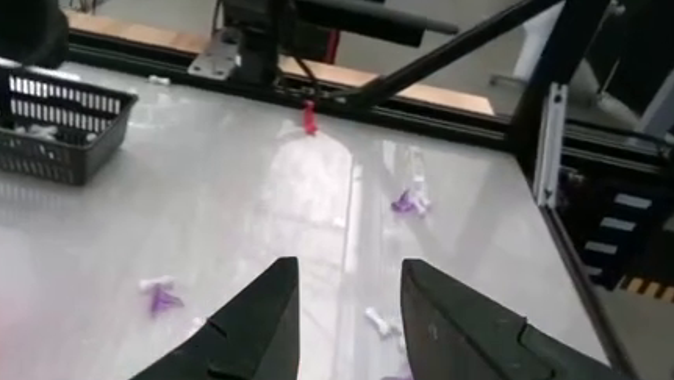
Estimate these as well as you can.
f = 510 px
what depth is pixel (114, 282) at
Measure in centimetres. Just the number.
36.9
what depth is pixel (154, 202) at
Measure in centimetres. Just the number.
45.0
what depth is pixel (527, 347) at
Measure in centimetres. Just the number.
6.8
what depth is pixel (354, 372) at
Measure in centimetres. Just the number.
35.2
what depth is pixel (135, 307) at
Measure in centimetres. Just the number.
35.4
what depth is pixel (354, 28) at
Measure in centimetres. Just the number.
94.2
For this image, determine the depth of pixel (441, 216). Measure in centimetres. Just the number.
53.0
